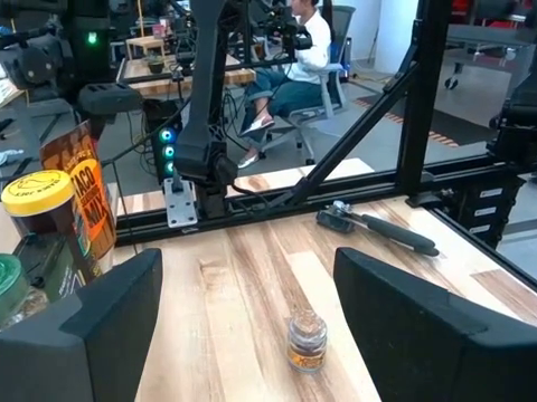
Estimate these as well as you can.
> After the wrist spins the camera half a turn around its viewing axis, where would the yellow cap at pixel <37, 193> be relative to the jar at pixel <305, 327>: left or right?
A) left B) right
B
> Suppose the image is cut in two down the middle and only the right piece is saved. Is the yellow cap at pixel <37, 193> in the saved piece?
A) no B) yes
A
